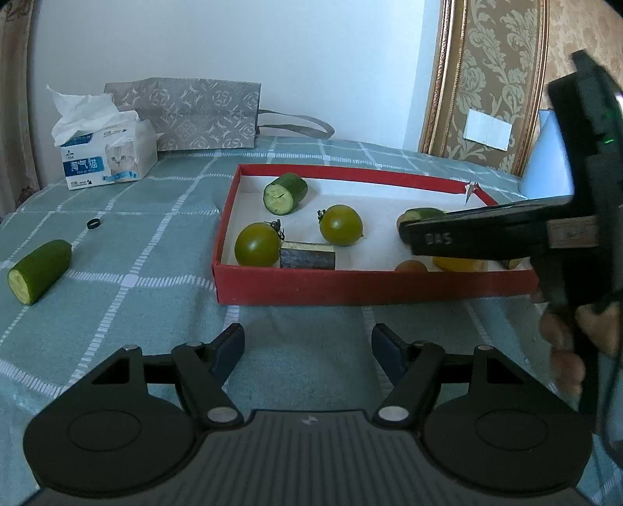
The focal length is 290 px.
Which of the point at column 183, row 372 or the checked green cloth near column 156, row 241 is the shorter distance from the camera?
Options: the point at column 183, row 372 | the checked green cloth near column 156, row 241
Answer:
the point at column 183, row 372
Need depth of the grey paper bag near column 187, row 113 from the camera.
Options: 3 inches | 5 inches | 9 inches | 16 inches
Answer:
16 inches
So is the point at column 159, row 60 further from the camera than 60 inches, would you say?
Options: Yes | No
Answer:
No
Determine whether the tissue box near column 109, row 156 or the red box near column 366, row 287 is closer to the camera.
Options: the red box | the tissue box
Answer:
the red box
Please tell me the depth of the point at column 192, row 151 as seen from the camera.
Options: 18 inches | 8 inches | 4 inches | 38 inches
Answer:
18 inches
Is the dark block near column 308, row 255 less than 10 inches away from where the picture was taken?
Options: No | Yes
Answer:
Yes
Find the depth of the point at column 143, row 157.
Options: 13 inches | 49 inches | 7 inches | 26 inches
Answer:
13 inches
How far away from the viewer does the point at column 313, row 85 sit?
Options: 56 inches | 255 inches | 119 inches | 26 inches
Answer:
26 inches
